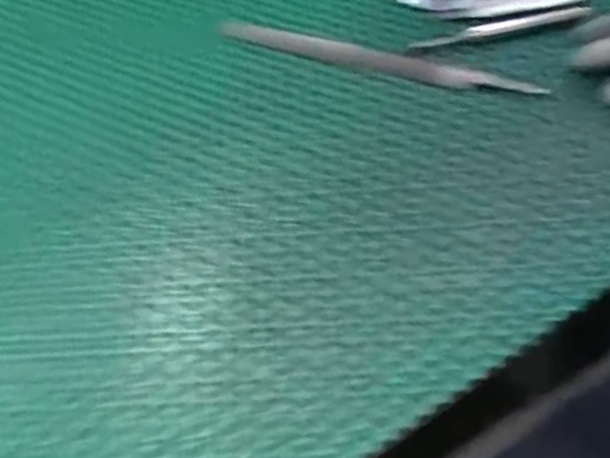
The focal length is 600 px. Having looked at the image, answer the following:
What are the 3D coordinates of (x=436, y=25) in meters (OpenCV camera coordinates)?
(0.102, -0.158, 0.469)

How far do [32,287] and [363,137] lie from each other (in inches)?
9.43

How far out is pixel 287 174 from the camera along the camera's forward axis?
0.41 metres

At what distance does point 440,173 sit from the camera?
1.327 ft

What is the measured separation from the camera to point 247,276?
0.37 metres

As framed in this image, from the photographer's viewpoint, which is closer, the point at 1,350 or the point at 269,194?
the point at 1,350

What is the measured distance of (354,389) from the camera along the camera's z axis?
33.4 centimetres

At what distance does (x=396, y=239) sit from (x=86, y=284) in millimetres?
196

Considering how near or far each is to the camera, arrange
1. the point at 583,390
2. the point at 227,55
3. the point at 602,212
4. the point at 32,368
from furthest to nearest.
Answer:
the point at 583,390 > the point at 227,55 > the point at 602,212 > the point at 32,368

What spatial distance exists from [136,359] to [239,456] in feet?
0.27

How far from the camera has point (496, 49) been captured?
453 mm

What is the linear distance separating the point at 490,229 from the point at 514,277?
0.03 meters

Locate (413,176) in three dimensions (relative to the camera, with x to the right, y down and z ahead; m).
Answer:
(0.072, -0.035, 0.404)

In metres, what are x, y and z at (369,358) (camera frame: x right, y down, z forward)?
(0.036, 0.073, 0.344)

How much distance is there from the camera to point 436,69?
44.5 centimetres

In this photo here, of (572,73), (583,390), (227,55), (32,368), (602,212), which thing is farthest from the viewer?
(583,390)

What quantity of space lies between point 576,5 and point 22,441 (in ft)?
1.57

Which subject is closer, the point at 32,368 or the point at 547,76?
the point at 32,368

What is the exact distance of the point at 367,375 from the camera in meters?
0.34

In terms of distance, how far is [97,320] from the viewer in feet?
1.18

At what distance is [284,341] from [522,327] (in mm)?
136

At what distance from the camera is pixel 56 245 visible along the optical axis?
1.265 ft
